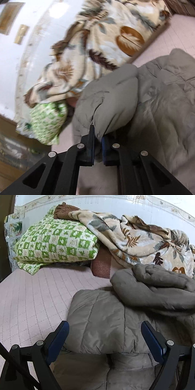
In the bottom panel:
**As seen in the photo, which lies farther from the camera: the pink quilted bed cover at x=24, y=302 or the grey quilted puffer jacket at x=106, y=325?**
The pink quilted bed cover.

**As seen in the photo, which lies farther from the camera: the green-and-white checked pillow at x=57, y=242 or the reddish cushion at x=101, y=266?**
The reddish cushion.

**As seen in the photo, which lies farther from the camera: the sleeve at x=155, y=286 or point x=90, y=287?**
Point x=90, y=287.

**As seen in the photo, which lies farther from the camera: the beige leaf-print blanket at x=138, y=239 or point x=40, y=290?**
The beige leaf-print blanket at x=138, y=239.

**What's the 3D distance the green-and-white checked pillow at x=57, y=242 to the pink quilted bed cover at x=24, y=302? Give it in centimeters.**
Roughly 27.2 cm.

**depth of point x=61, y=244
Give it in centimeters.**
Roughly 36.7 cm.

